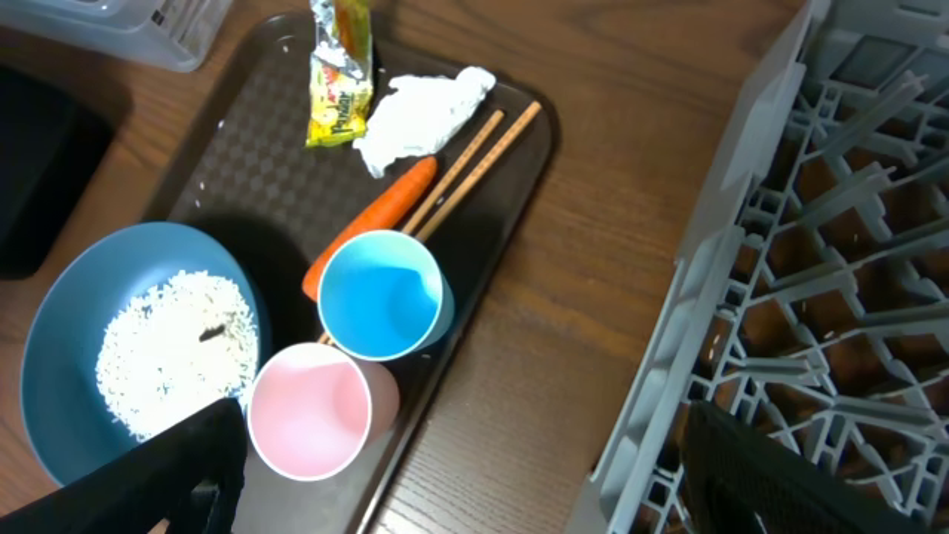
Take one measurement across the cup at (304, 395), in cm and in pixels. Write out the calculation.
Physical size ≈ 7.6 cm
Edges: (269, 360), (360, 450)
Size in the image = √((360 - 269)² + (450 - 360)²) = 128 px
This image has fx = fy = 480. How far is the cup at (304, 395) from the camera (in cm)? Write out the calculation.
Distance = focal length · physical size / size in the image = 480 · 7.6 / 128 = 28.5 cm
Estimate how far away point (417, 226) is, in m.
0.37
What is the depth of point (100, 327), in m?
0.39
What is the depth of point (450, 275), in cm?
36.0
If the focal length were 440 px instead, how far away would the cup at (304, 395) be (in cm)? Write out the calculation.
Distance = focal length · physical size / size in the image = 440 · 7.6 / 128 = 26.1 cm
